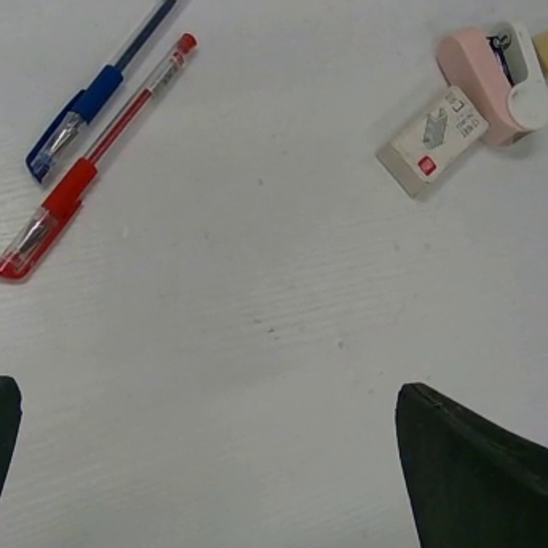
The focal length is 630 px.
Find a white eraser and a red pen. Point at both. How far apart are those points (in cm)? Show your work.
White eraser: at (441, 135), depth ≈ 31.3 cm
Red pen: at (61, 206), depth ≈ 27.6 cm
Difference in the image plane ≈ 18.6 cm
Depth difference = 31.3 - 27.6 = 3.7 cm
Total distance = √(difference in the image plane² + depth difference²) = √(18.6² + 3.7²) = 19.0 cm
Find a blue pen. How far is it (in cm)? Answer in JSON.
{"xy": [85, 104], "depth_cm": 28.3}
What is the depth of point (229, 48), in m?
0.311
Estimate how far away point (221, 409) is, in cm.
28.5
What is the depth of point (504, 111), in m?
0.315
